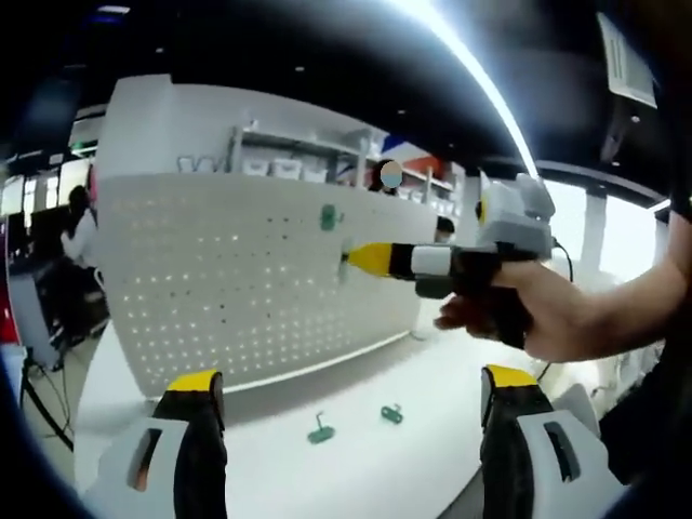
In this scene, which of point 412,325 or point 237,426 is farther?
point 412,325

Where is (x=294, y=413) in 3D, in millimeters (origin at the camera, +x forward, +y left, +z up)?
(328, 95, -256)

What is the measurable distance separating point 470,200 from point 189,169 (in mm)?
5409

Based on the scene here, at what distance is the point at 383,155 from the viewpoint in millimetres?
3631

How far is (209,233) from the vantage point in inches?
10.65

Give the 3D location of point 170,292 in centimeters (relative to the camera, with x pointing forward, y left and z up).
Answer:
(25.0, 25.2, -3.9)

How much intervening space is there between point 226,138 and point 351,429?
290.1 centimetres

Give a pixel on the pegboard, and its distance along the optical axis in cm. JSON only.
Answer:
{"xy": [238, 291], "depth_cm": 31.8}

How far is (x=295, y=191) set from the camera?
33.4cm

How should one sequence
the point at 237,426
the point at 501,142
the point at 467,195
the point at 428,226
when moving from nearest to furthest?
the point at 237,426, the point at 428,226, the point at 501,142, the point at 467,195

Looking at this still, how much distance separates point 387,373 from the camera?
46.7cm

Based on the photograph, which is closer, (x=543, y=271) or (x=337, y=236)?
(x=543, y=271)

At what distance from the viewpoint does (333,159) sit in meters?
3.04

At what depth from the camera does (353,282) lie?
45.8cm

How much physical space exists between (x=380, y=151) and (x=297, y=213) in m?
3.00

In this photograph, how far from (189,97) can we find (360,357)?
3.06 m

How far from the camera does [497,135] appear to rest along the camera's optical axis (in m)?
2.98

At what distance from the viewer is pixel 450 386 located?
0.42m

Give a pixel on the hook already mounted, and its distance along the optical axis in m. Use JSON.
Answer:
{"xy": [328, 217], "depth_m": 0.383}
